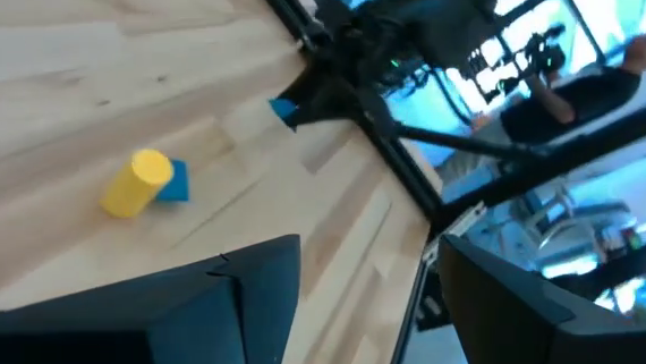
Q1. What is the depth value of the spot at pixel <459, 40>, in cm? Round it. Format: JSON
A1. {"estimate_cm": 33}

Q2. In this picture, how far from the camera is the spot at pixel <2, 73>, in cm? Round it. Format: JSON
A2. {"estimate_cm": 29}

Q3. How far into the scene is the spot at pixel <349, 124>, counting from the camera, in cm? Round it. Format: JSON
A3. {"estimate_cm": 66}

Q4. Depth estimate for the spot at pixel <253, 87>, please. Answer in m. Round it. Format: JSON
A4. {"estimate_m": 0.51}

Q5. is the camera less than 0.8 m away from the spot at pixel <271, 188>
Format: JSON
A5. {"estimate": true}

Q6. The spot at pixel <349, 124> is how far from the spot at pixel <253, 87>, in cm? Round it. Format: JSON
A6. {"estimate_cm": 21}

